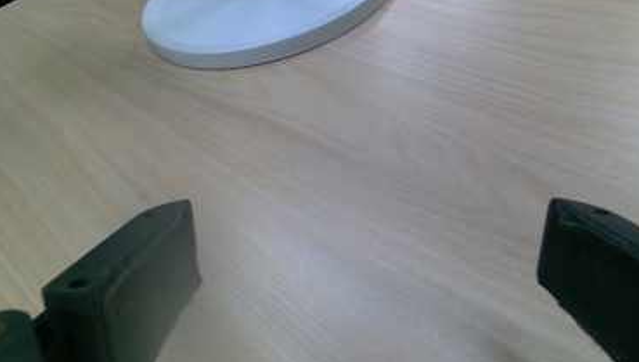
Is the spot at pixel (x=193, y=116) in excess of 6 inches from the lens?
Yes.
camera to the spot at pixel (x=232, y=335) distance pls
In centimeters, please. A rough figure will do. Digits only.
14
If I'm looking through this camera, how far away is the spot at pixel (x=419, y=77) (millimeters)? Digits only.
208
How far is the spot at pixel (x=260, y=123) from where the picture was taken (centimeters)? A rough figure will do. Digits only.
21
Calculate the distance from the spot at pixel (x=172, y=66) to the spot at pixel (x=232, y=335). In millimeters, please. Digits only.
206
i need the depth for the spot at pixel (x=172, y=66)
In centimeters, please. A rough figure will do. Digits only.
27
